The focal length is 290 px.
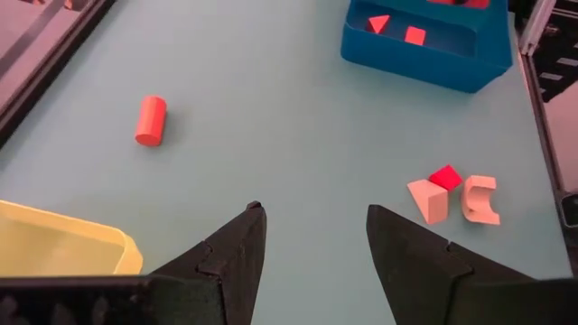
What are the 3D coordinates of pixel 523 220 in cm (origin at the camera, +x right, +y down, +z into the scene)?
(30.2, 7.2, 37.6)

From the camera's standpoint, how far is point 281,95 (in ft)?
1.423

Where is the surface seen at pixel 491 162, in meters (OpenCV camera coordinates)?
(0.285, -0.004, 0.412)

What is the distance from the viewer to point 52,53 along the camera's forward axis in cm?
41.5

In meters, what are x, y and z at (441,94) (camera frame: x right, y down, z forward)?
(0.238, -0.112, 0.461)

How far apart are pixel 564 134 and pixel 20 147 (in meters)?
0.770

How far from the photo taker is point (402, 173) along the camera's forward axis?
39.1 cm

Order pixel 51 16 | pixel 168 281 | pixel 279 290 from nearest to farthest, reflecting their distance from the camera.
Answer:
pixel 168 281, pixel 279 290, pixel 51 16

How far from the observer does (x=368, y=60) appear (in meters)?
0.464

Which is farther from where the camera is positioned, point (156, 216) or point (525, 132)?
point (525, 132)

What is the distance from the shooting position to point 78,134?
37.7 centimetres

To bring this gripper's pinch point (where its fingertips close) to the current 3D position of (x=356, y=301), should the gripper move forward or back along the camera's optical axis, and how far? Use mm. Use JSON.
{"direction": "forward", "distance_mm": 207}

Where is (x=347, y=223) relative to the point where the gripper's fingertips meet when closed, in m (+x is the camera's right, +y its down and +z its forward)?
(0.058, 0.052, 0.245)

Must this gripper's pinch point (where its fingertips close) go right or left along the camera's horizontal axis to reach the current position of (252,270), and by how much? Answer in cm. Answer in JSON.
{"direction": "left", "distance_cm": 2.1}

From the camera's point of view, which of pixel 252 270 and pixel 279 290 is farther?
pixel 279 290

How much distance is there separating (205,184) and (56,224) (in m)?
0.158

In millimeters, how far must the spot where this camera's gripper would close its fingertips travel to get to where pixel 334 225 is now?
252

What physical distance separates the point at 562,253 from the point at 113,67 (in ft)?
2.160

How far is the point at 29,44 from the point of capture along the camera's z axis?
146.4 cm

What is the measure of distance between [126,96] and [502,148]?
547mm

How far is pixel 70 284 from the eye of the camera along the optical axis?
0.035m

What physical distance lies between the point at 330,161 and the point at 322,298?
0.169 metres

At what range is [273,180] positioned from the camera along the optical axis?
37.2 centimetres

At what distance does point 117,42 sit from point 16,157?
0.709 ft

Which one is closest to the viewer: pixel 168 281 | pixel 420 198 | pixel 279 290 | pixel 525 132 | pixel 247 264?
pixel 168 281

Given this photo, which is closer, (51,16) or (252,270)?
(252,270)

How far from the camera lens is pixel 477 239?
359mm
